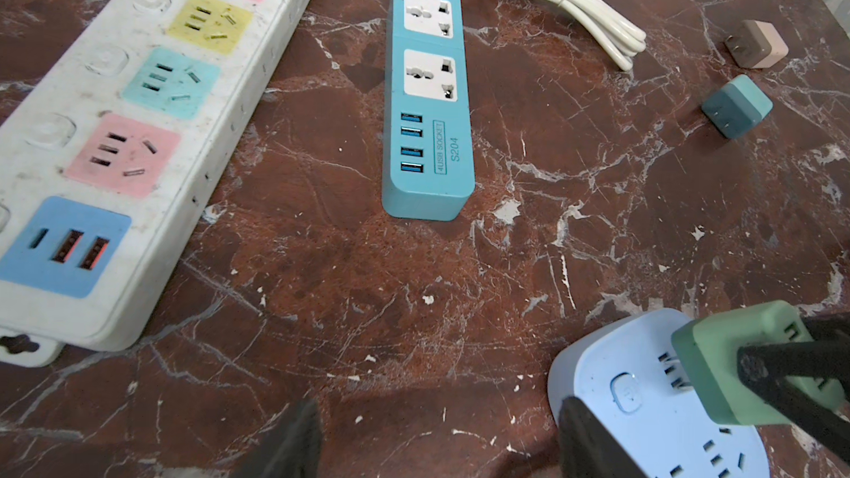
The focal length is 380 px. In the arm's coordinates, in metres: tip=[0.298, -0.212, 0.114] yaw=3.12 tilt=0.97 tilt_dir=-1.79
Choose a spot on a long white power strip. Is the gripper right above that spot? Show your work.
Long white power strip: pixel (43, 249)
Spot straight below the gripper: (375, 419)
Offset right in the image ≈ -0.139 m
Offset up in the image ≈ 0.057 m
Image right, in the arm's axes = (cos(yaw), sin(yaw)) = (cos(3.12), sin(3.12)) = (-1.000, 0.022)
Image up, in the arm's axes = (-sin(yaw), cos(yaw)) = (-0.022, -1.000)
Move = offset right × image right + offset up × image up = -0.139 × (-1.000, 0.022) + 0.057 × (-0.022, -1.000) = (0.138, -0.060) m
Goal = tip + move = (0.298, -0.212) + (0.138, -0.060) = (0.436, -0.272) m
Distance to move = √(0.138² + (-0.060)²) = 0.150 m
Lined up (within 0.02 m)? 0.150 ≥ 0.02, so no
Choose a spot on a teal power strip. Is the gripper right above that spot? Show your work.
Teal power strip: pixel (428, 182)
Spot straight below the gripper: (375, 419)
Offset right in the image ≈ 0.018 m
Offset up in the image ≈ 0.106 m
Image right, in the arm's axes = (cos(yaw), sin(yaw)) = (cos(3.12), sin(3.12)) = (-1.000, 0.022)
Image up, in the arm's axes = (-sin(yaw), cos(yaw)) = (-0.022, -1.000)
Move = offset right × image right + offset up × image up = 0.018 × (-1.000, 0.022) + 0.106 × (-0.022, -1.000) = (-0.020, -0.106) m
Goal = tip + move = (0.298, -0.212) + (-0.020, -0.106) = (0.278, -0.318) m
Distance to move = √((-0.020)² + (-0.106)²) = 0.108 m
Lined up (within 0.02 m)? 0.108 ≥ 0.02, so no
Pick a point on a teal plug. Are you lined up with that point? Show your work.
Teal plug: pixel (737, 107)
Spot straight below the gripper: (375, 419)
Offset right in the image ≈ 0.293 m
Offset up in the image ≈ 0.219 m
Image right, in the arm's axes = (cos(yaw), sin(yaw)) = (cos(3.12), sin(3.12)) = (-1.000, 0.022)
Image up, in the arm's axes = (-sin(yaw), cos(yaw)) = (-0.022, -1.000)
Move = offset right × image right + offset up × image up = 0.293 × (-1.000, 0.022) + 0.219 × (-0.022, -1.000) = (-0.298, -0.213) m
Goal = tip + move = (0.298, -0.212) + (-0.298, -0.213) = (0.000, -0.425) m
Distance to move = √((-0.298)² + (-0.213)²) = 0.366 m
Lined up (within 0.02 m)? 0.366 ≥ 0.02, so no
